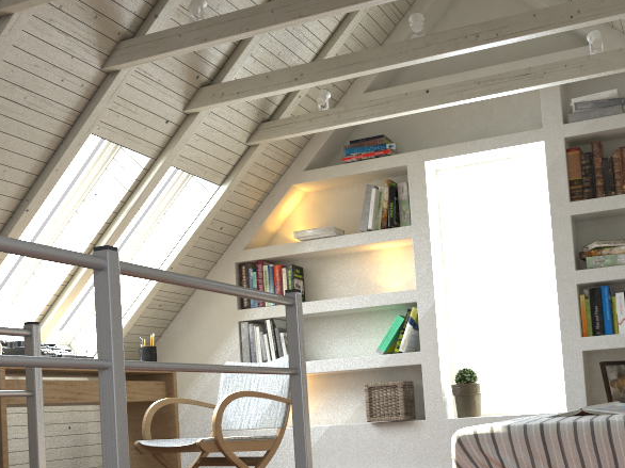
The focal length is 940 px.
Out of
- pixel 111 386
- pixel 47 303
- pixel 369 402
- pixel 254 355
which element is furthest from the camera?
pixel 254 355

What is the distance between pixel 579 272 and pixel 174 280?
3.16 metres

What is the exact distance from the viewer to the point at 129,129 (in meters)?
4.00

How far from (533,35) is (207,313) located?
248 centimetres

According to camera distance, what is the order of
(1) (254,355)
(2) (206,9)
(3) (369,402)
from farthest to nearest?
(1) (254,355), (3) (369,402), (2) (206,9)

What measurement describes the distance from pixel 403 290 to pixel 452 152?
77 centimetres

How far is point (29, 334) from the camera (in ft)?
8.39

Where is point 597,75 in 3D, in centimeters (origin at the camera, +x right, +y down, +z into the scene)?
(121, -66, 413)

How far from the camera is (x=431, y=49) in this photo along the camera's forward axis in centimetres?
378

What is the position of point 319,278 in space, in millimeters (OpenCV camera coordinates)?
(38, 254, 5275)

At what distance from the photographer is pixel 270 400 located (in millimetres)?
4002

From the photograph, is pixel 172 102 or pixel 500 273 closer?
pixel 172 102

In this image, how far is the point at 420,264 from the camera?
4841 millimetres

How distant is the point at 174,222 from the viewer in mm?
4888

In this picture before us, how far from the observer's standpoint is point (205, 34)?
348 centimetres

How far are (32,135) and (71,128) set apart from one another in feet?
0.59

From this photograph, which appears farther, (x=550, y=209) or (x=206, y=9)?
(x=550, y=209)

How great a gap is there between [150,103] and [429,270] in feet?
5.51

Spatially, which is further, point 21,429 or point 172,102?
point 21,429

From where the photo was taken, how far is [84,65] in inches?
141

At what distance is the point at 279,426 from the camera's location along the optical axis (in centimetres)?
386

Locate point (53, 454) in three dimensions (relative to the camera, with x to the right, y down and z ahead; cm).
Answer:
(-131, 112, 463)

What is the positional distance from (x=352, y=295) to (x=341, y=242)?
0.33 m
